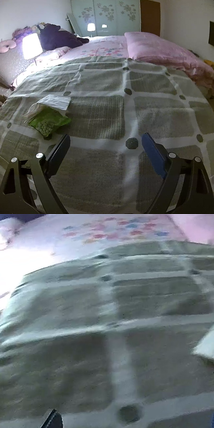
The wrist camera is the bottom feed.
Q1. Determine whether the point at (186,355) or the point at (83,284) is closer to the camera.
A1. The point at (186,355)

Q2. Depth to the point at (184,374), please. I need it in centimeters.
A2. Around 19.4 cm

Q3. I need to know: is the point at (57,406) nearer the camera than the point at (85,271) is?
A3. Yes

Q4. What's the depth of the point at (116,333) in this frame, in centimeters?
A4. Around 23.6 cm

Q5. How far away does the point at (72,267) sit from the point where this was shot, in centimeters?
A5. Around 36.1 cm

